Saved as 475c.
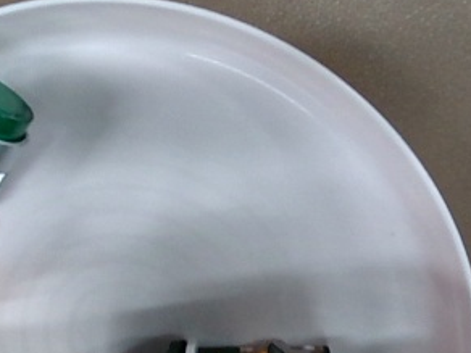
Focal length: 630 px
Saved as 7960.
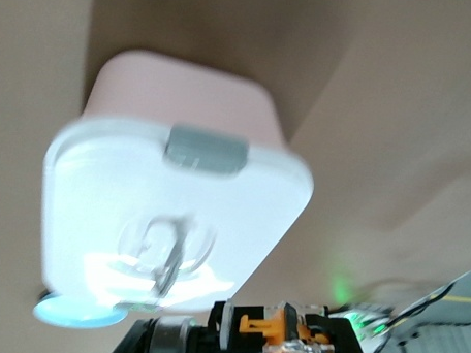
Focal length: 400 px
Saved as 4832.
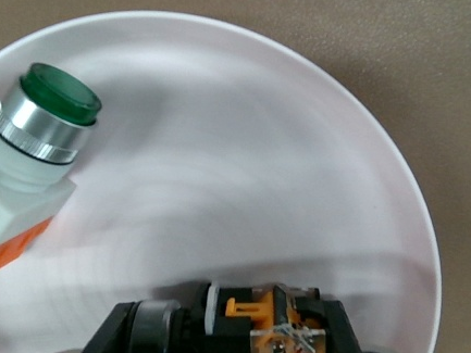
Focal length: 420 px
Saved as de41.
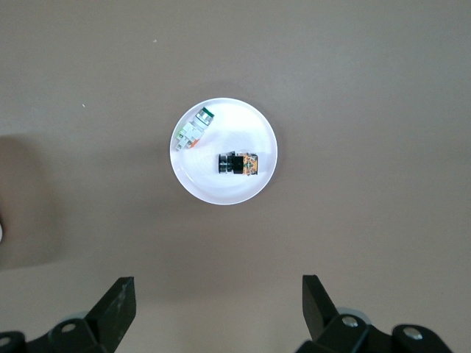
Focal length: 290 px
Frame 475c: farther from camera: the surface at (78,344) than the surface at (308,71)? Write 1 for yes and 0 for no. 1
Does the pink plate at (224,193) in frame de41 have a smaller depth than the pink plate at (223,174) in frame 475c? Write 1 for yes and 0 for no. 0
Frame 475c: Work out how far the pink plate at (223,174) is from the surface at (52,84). roughly 49 mm
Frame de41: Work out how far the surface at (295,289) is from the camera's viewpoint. roughly 563 mm
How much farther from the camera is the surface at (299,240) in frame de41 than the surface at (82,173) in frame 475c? 374 mm
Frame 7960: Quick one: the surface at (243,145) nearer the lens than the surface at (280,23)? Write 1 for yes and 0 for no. 1
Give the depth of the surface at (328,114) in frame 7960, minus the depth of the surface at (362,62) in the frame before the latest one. 373 mm
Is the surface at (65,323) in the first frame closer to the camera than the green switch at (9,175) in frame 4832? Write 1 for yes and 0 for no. 0
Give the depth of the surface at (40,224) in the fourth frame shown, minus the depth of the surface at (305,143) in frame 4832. 411 mm
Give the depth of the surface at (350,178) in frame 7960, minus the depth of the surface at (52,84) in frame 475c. 453 mm
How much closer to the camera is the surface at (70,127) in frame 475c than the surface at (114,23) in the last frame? 299 mm
